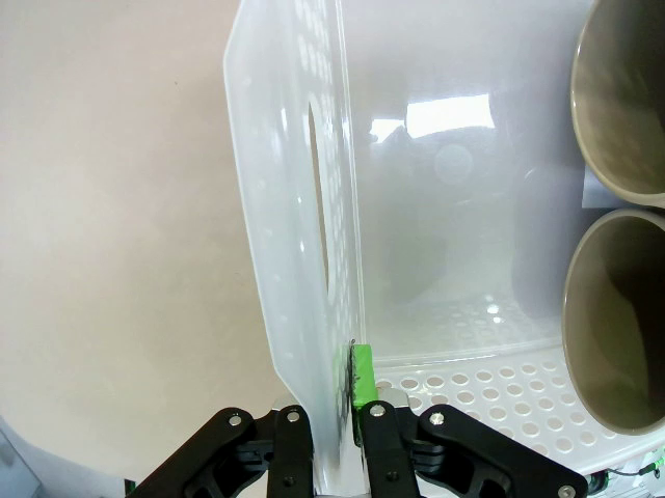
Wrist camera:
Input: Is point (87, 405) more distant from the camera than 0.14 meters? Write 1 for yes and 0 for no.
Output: 1
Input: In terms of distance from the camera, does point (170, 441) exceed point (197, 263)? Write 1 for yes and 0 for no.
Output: 1
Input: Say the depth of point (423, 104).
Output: Close to 0.14 meters.
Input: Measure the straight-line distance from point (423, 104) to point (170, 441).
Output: The distance is about 0.28 meters.
